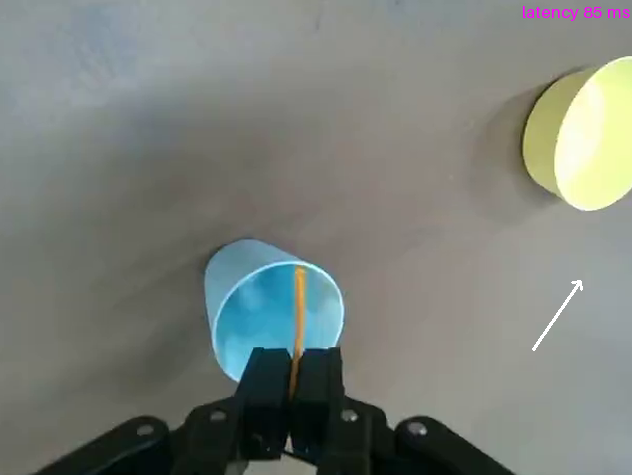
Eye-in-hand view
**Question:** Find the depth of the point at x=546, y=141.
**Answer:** 309 mm.

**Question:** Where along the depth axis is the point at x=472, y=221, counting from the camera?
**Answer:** 352 mm.

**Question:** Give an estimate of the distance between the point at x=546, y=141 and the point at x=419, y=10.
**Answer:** 140 mm.

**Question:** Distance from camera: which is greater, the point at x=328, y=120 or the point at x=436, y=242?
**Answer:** The point at x=436, y=242.

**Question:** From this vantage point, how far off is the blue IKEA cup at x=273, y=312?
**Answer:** 282 mm.

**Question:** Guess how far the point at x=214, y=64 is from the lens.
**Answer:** 242 mm.

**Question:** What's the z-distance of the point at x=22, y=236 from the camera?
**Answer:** 237 mm.

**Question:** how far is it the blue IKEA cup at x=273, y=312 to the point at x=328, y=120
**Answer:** 139 mm.

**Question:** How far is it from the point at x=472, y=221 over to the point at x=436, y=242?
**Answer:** 40 mm.

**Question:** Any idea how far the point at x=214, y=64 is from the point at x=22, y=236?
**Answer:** 152 mm.

